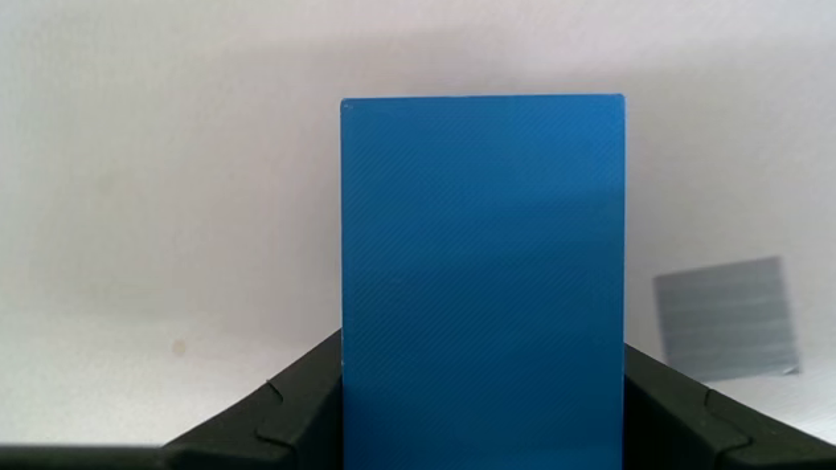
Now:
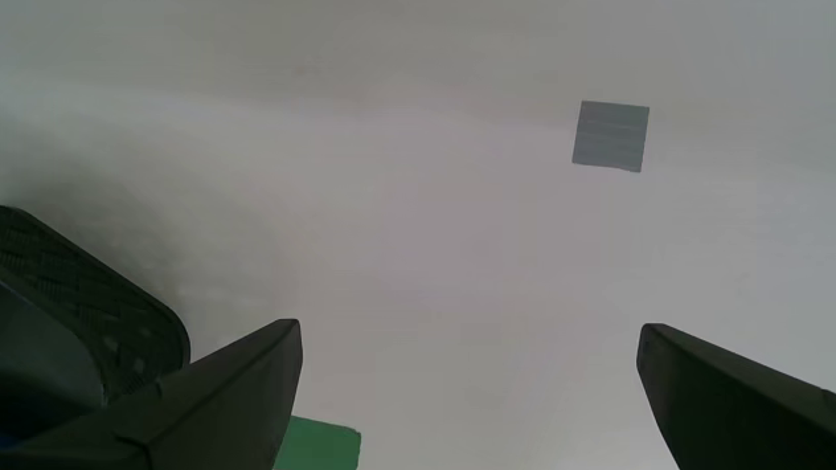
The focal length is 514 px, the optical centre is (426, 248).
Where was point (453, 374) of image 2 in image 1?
out of view
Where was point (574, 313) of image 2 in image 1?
out of view
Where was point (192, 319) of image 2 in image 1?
out of view
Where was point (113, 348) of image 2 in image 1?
out of view
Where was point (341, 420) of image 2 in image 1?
out of view
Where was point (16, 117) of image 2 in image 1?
out of view
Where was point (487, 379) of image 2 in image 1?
out of view
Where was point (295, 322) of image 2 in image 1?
on the gripper
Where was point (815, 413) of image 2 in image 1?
on the gripper
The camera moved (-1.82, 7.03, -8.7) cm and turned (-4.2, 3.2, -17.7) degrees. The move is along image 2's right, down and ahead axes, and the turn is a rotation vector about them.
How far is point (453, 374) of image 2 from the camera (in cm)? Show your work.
In image 1: out of view, so can't triangulate
Depth by eye ~ 21.4 cm
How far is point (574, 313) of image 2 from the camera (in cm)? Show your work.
In image 1: out of view, so can't triangulate
Depth by eye ~ 20.6 cm
